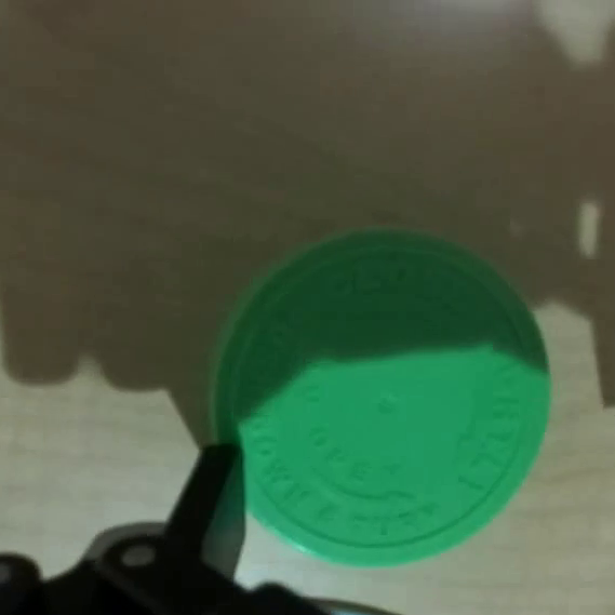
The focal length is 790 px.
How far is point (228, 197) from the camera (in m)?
0.164
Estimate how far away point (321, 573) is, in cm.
18.6
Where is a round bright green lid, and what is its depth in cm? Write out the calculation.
Location: (382, 390)
Opposite edges: (318, 244), (449, 548)
Size in pixels = sqrt((449 - 318)^2 + (548 - 244)^2) = 331 px
Physical size ≈ 7.2 cm
Depth = focal length * physical size / size in pixels = 790 * 7.2 / 331 = 17.2 cm
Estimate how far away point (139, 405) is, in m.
0.170
